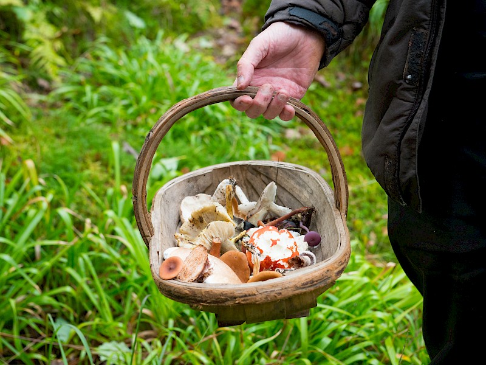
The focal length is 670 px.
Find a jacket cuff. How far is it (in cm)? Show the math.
Position in the image: (311, 24)
Opposite edges: (279, 10), (339, 44)
Size in the image = sqrt((339 - 279)**2 + (44 - 10)**2) = 69 px
Physical size ~ 10.4 cm
Distance = focal length * physical size / size in the image = 670 * 10.4 / 69 = 101.0 cm
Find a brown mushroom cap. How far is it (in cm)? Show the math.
Position in the image: (194, 264)
Opposite edges: (183, 281), (205, 247)
Size in the image = sqrt((205 - 183)**2 + (281 - 247)**2) = 40 px
Physical size ~ 5.4 cm
Distance = focal length * physical size / size in the image = 670 * 5.4 / 40 = 90.5 cm
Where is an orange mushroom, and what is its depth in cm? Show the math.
Position in the image: (237, 264)
Opposite edges: (227, 252), (249, 278)
Size in the image = sqrt((249 - 227)**2 + (278 - 252)**2) = 34 px
Physical size ~ 4.7 cm
Distance = focal length * physical size / size in the image = 670 * 4.7 / 34 = 92.6 cm
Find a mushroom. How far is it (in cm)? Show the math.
Position in the image: (210, 269)
Opposite edges: (166, 249), (241, 283)
Size in the image = sqrt((241 - 166)**2 + (283 - 249)**2) = 82 px
Physical size ~ 11.1 cm
Distance = focal length * physical size / size in the image = 670 * 11.1 / 82 = 90.7 cm
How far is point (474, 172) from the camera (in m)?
0.89
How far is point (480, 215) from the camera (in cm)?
90.7
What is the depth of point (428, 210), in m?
0.94
